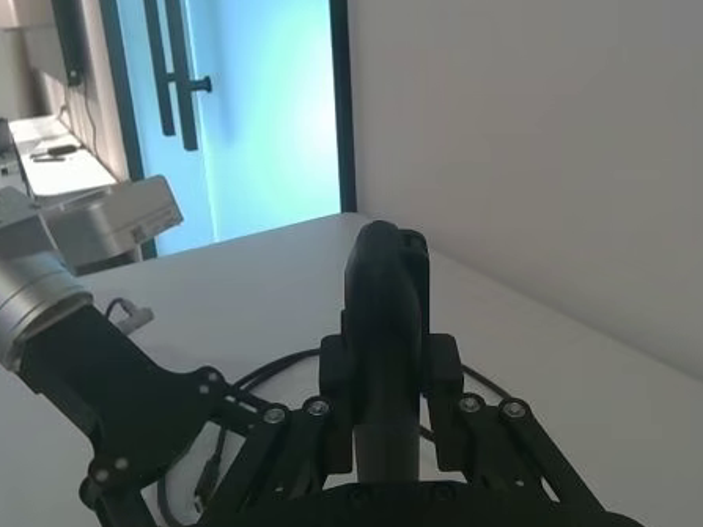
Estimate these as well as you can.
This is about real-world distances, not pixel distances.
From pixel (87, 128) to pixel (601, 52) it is 258 cm.
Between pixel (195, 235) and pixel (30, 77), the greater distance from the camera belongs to pixel (30, 77).
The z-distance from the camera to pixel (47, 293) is 33 cm.
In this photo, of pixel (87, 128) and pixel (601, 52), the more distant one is pixel (87, 128).
